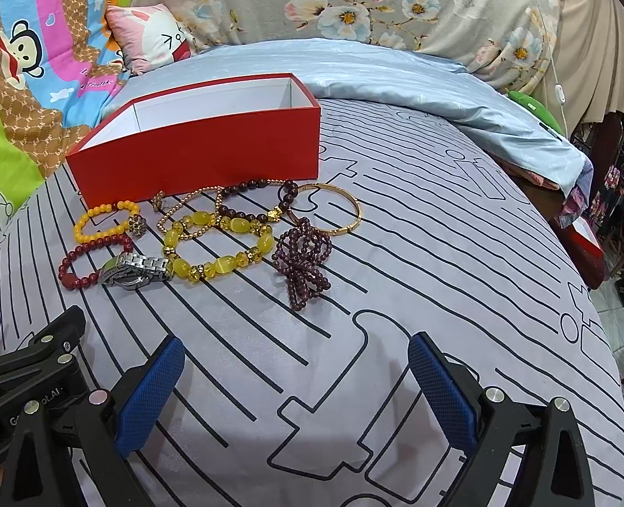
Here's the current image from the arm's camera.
The silver watch at pixel (136, 269) appears at a camera distance of six inches.
The open red box at pixel (206, 157) and the light blue quilt at pixel (430, 85) are twenty-three inches apart.
The segment joining point (442, 202) and point (304, 271) has a length of six inches.
